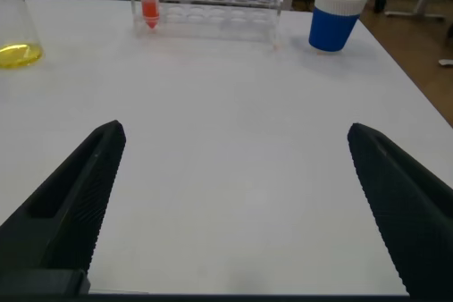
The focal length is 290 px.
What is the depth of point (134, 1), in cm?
49.3
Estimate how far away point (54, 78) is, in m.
0.397
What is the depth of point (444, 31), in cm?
249.7
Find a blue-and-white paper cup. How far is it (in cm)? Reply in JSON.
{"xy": [339, 4], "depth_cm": 41.5}
